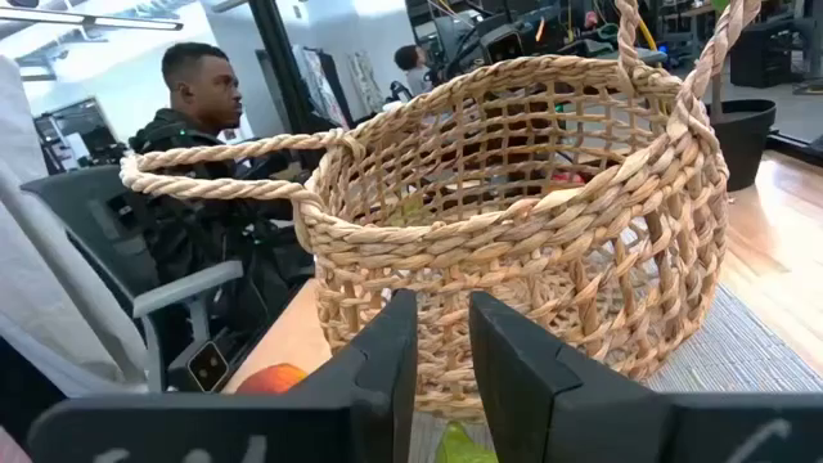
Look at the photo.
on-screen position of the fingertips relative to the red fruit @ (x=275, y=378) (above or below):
above
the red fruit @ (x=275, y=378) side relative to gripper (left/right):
left
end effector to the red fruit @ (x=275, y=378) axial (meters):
0.16
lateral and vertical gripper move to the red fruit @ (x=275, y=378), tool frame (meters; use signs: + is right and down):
-0.11, 0.16
